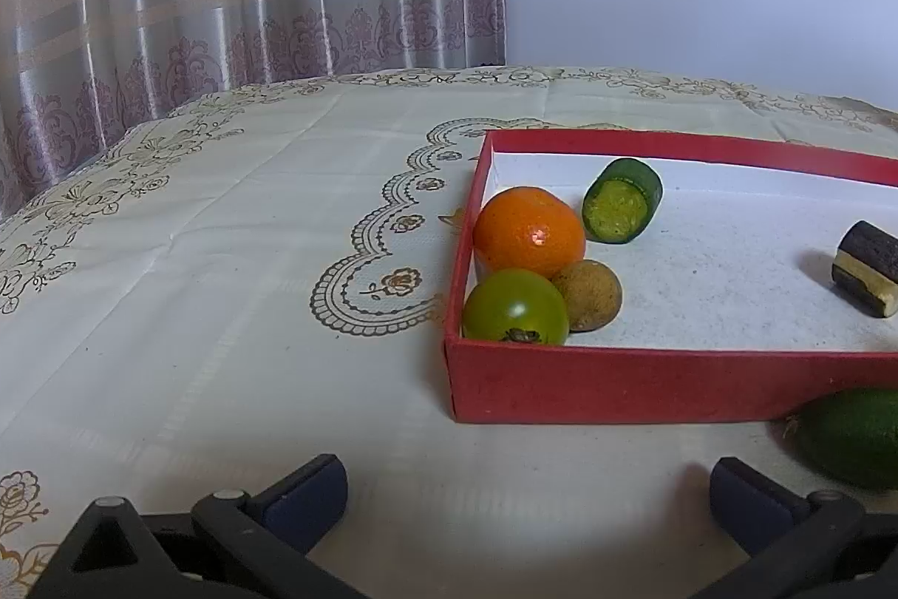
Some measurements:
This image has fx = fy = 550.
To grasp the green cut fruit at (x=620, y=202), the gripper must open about 3 cm.
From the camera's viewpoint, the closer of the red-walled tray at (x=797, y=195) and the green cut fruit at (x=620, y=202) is the green cut fruit.
